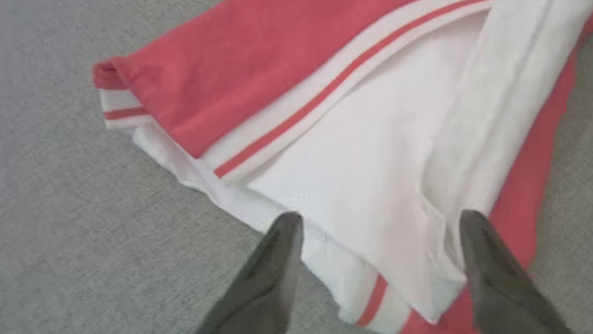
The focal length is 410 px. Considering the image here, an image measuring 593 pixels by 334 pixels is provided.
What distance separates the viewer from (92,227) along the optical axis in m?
0.17

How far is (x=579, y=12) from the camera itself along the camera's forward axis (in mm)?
126

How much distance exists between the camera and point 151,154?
0.17m

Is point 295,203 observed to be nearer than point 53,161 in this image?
Yes

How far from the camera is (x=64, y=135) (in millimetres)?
200

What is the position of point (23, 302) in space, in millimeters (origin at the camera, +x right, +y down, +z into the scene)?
(-100, 51, 167)

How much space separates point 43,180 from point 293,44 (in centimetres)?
11.9

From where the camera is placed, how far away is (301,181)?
14.7 centimetres

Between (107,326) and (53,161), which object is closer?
(107,326)

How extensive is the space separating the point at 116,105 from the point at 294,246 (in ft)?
0.35

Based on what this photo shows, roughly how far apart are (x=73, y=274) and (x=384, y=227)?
0.393 ft

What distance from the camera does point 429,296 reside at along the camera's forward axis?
112mm

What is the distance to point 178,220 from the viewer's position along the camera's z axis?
0.17m

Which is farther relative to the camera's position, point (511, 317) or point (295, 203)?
point (295, 203)

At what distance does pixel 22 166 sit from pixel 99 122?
37 millimetres

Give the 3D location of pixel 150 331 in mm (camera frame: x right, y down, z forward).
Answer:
(-50, 57, 150)

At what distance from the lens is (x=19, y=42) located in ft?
0.81

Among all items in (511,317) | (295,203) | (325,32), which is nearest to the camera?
(511,317)

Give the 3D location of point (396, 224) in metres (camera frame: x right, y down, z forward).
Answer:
(0.030, 0.018, 0.121)

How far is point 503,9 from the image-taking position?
5.20 inches

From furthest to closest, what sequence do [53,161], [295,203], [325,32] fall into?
[53,161]
[325,32]
[295,203]

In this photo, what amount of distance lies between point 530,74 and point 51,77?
216mm

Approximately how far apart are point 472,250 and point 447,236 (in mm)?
31
